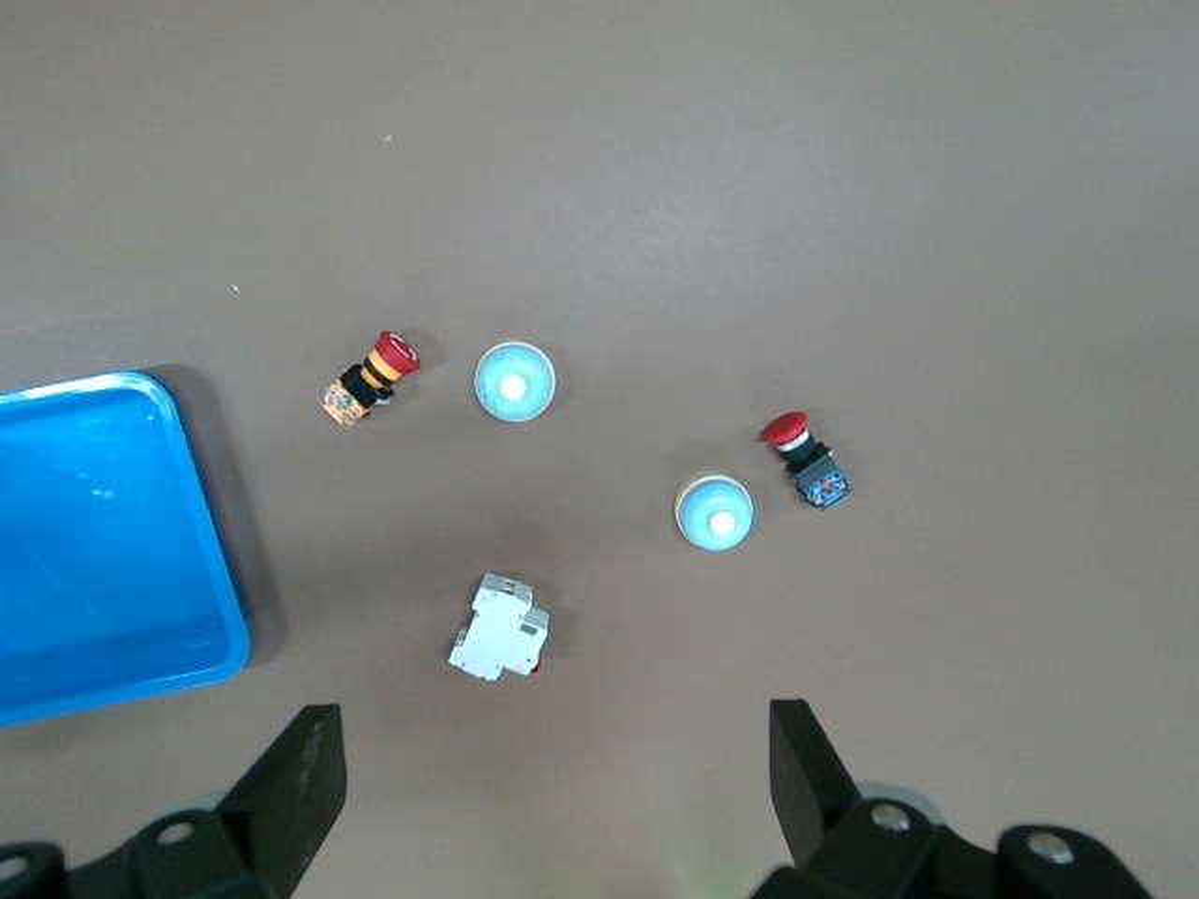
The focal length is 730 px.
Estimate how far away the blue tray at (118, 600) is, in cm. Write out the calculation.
Actual size ≈ 26.4 cm
Edges: (65, 384), (128, 699)
Apparent size = √((128 - 65)² + (699 - 384)²) = 321 px
Depth = focal length · actual size / apparent size = 730 · 26.4 / 321 = 60.0 cm
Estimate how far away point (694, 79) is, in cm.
55.1
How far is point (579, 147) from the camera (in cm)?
55.7
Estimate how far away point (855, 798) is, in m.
0.115
